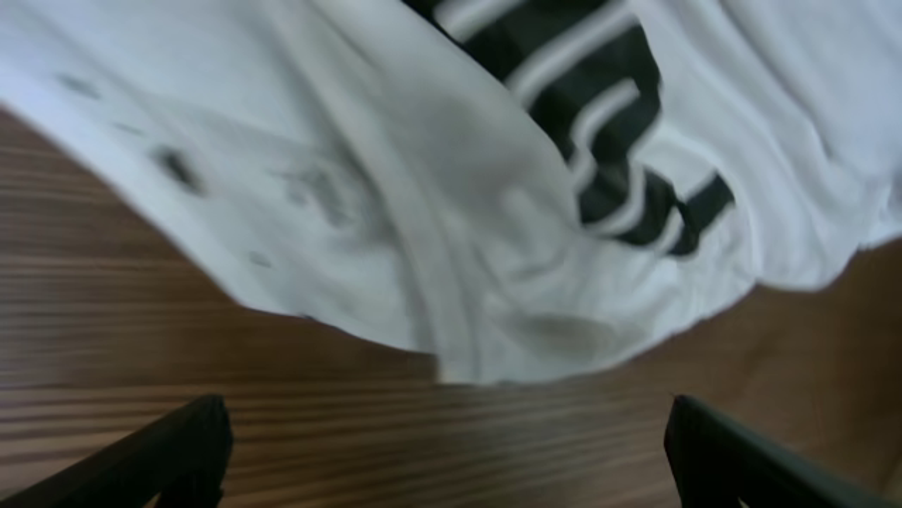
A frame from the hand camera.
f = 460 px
<question>Which one, up or down in the camera frame, makes the tool point straight at the white fabric at (381, 220)?
[a] down
[b] up</question>
<answer>b</answer>
<question>gripper pushed 0.04m where it points... still short of the white fabric at (381, 220)?
[a] No
[b] Yes</question>
<answer>b</answer>
<question>The gripper must shift which way to line up with the white fabric at (381, 220), left or right?
[a] right
[b] left</question>
<answer>b</answer>
